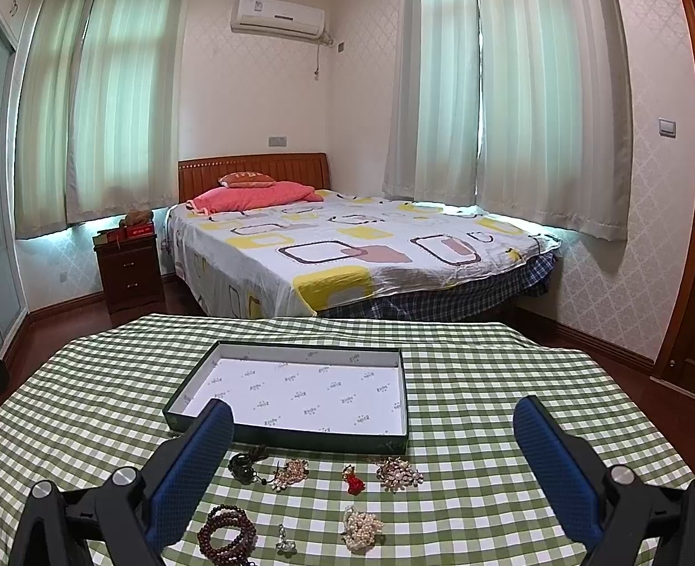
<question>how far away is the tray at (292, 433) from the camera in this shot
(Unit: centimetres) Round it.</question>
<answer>38 centimetres.</answer>
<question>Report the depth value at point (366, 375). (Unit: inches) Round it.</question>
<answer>22 inches.</answer>
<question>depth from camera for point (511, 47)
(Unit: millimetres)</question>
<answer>1429 millimetres.</answer>
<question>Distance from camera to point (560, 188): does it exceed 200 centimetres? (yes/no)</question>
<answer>No.</answer>
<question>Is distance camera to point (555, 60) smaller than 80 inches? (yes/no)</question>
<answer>Yes.</answer>
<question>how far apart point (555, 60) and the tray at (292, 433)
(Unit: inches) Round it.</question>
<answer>76 inches.</answer>
